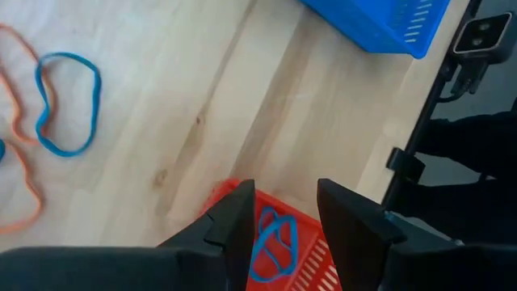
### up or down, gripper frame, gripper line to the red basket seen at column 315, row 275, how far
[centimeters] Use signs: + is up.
-14.9

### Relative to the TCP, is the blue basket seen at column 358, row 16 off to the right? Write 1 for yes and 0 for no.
1

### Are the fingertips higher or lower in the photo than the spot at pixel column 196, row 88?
lower

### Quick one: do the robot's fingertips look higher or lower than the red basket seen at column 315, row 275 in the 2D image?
higher

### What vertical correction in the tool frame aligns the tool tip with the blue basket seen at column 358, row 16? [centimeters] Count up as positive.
+8.3

